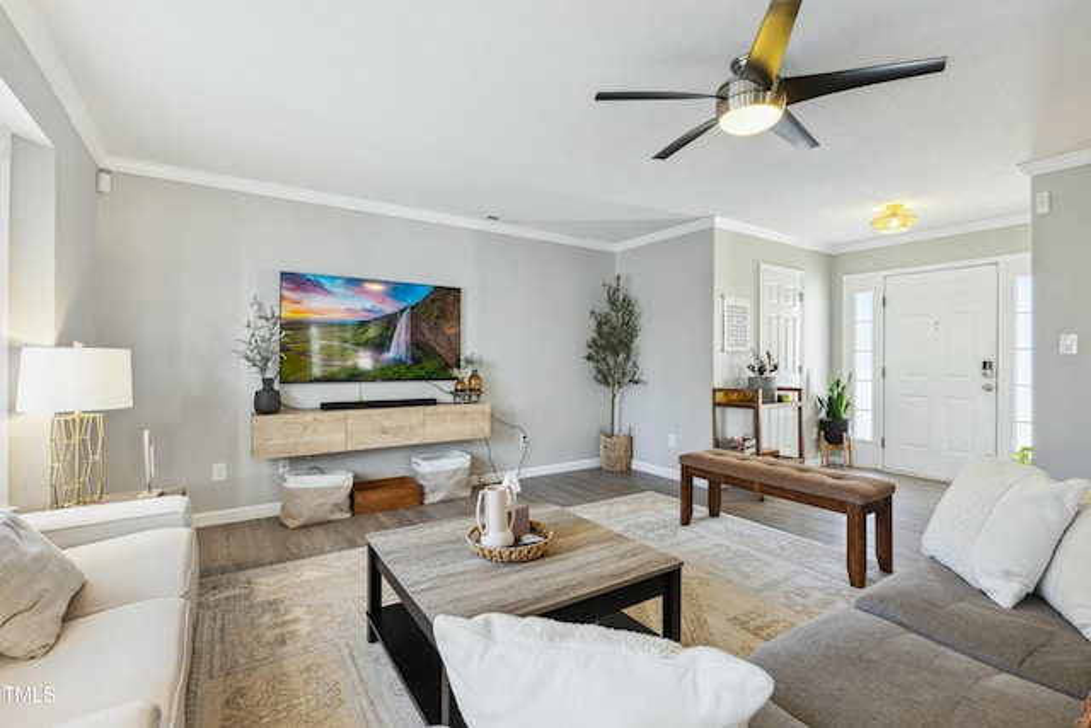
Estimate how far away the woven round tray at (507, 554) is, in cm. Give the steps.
Edges: (466, 541), (553, 534)
Actual size ≈ 29.9 cm
Size in pixels = √((553 - 466)² + (541 - 534)²) = 87 px
Focal length ≈ 510 px
Depth = focal length · actual size / size in pixels = 510 · 29.9 / 87 = 175.3 cm
